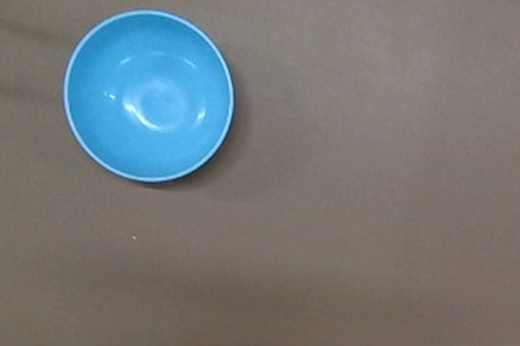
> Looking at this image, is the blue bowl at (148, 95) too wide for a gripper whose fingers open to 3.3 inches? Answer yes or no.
yes
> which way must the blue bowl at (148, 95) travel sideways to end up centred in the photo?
right
